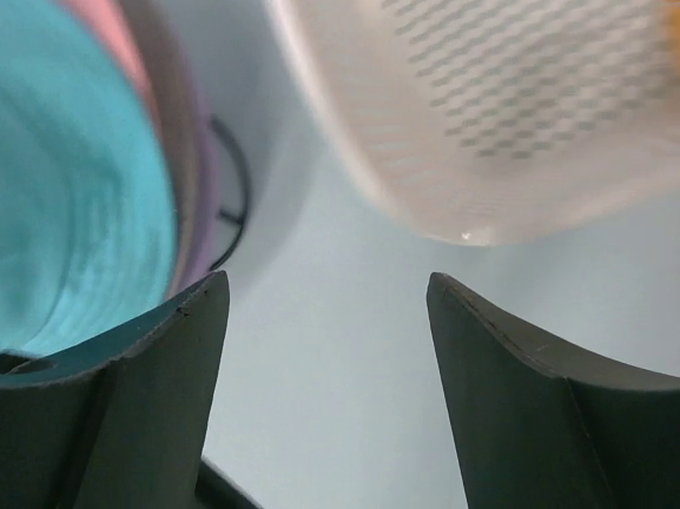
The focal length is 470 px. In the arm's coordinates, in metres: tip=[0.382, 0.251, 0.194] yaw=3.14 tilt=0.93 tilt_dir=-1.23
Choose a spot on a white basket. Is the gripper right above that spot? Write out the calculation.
White basket: at (495, 90)
Where the gripper would land: (439, 239)
Offset right in the image: about 0.038 m
Offset up in the image: about 0.093 m
Image right, in the arm's axes = (cos(yaw), sin(yaw)) = (cos(3.14), sin(3.14)) = (-1.000, 0.002)
Image up, in the arm's axes = (-sin(yaw), cos(yaw)) = (-0.002, -1.000)
Move = offset right * image right + offset up * image up = 0.038 * (-1.000, 0.002) + 0.093 * (-0.002, -1.000) = (-0.038, -0.093) m
Target = tip + move = (0.382, 0.251) + (-0.038, -0.093) = (0.344, 0.158) m
Length of the move = sqrt((-0.038)^2 + (-0.093)^2) = 0.100 m
Lined up (within 0.02 m)? 0.100 >= 0.02, so no
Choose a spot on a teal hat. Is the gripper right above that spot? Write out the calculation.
Teal hat: at (63, 226)
Where the gripper would land: (439, 239)
Offset right in the image: about -0.159 m
Offset up in the image: about 0.013 m
Image right, in the arm's axes = (cos(yaw), sin(yaw)) = (cos(3.14), sin(3.14)) = (-1.000, 0.002)
Image up, in the arm's axes = (-sin(yaw), cos(yaw)) = (-0.002, -1.000)
Move = offset right * image right + offset up * image up = -0.159 * (-1.000, 0.002) + 0.013 * (-0.002, -1.000) = (0.159, -0.013) m
Target = tip + move = (0.382, 0.251) + (0.159, -0.013) = (0.541, 0.238) m
Length of the move = sqrt(0.159^2 + (-0.013)^2) = 0.160 m
Lined up (within 0.02 m)? 0.160 >= 0.02, so no
